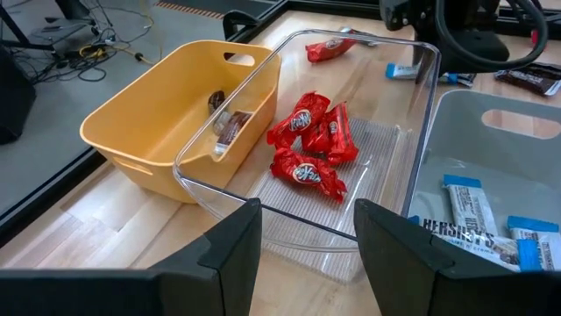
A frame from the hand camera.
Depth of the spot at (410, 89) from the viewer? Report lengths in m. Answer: The depth is 0.398 metres.
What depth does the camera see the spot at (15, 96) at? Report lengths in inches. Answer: Maybe 76.0 inches.
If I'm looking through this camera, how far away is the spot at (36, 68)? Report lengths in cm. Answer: Depth: 242.6 centimetres.
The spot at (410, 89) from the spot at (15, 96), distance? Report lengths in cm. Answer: Roughly 255.5 centimetres.
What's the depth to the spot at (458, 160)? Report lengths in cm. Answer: The camera is 29.9 centimetres from the spot at (458, 160).
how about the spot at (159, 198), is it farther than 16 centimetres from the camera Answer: yes
